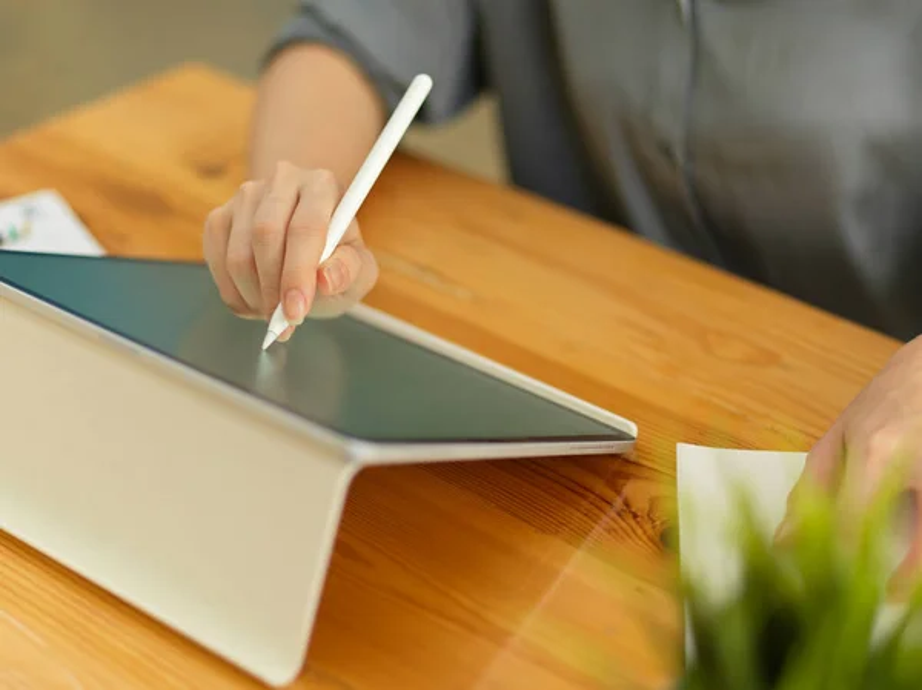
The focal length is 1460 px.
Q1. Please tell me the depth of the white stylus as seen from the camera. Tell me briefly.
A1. Roughly 0.726 meters.

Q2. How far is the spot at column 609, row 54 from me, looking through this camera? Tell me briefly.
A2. 0.946 meters from the camera.

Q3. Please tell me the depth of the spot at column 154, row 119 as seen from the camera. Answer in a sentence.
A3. The spot at column 154, row 119 sits about 0.987 meters away.

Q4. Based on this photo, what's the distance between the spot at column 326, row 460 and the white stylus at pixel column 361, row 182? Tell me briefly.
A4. Around 0.201 meters, point to point.

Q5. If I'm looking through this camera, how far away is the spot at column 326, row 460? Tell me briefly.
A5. About 0.569 meters from the camera.

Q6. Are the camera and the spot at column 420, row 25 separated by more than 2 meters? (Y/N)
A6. N

